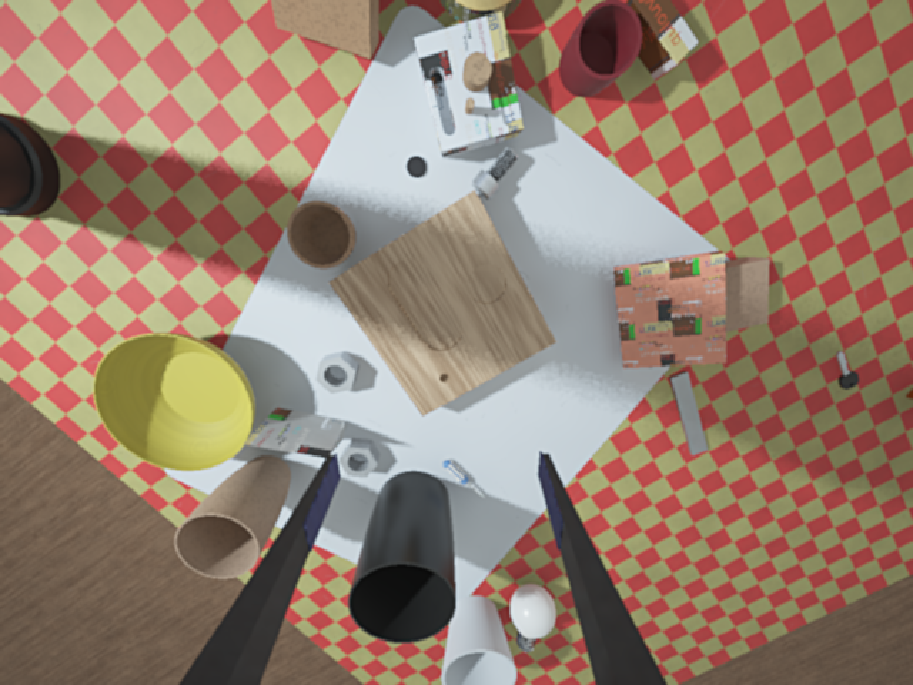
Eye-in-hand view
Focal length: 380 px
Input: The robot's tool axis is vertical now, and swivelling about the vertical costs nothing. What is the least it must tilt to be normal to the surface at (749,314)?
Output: 0 degrees
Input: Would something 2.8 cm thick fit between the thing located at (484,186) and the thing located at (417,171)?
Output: Yep
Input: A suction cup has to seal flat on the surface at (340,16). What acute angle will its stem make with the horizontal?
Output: 40 degrees
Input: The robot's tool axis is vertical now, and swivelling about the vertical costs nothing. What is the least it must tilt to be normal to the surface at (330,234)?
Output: 0 degrees
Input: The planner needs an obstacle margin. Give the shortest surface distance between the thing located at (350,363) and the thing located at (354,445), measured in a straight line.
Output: 6.7 cm
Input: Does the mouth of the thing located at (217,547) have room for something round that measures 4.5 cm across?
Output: Yep
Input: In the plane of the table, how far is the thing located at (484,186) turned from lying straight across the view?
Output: 49 degrees
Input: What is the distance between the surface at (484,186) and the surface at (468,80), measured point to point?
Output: 8.1 cm
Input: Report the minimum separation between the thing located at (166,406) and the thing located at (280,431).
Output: 0.5 cm
